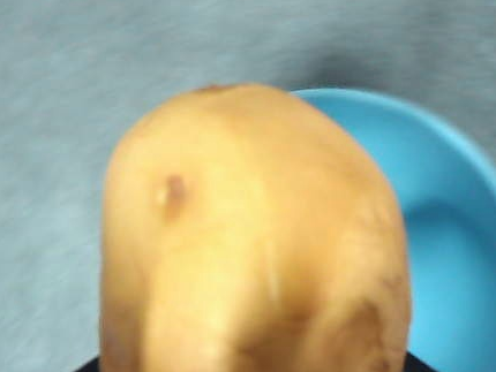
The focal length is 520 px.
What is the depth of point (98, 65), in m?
0.209
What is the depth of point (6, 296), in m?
0.225
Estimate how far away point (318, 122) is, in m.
0.087
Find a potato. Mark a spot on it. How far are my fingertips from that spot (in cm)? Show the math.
Where the fingertips would meet: pixel (262, 343), depth ≈ 13.4 cm
Potato: pixel (254, 303), depth ≈ 7.0 cm
Forward = object depth − fingertip depth = 7.0 − 13.4 = -6.4 cm
Right of the fingertips ≈ -0.1 cm
Down from the fingertips ≈ -1.8 cm
Total distance = √(forward² + right² + down²) = √((-6.4)² + (-0.1)² + (-1.8)²) = 6.6 cm
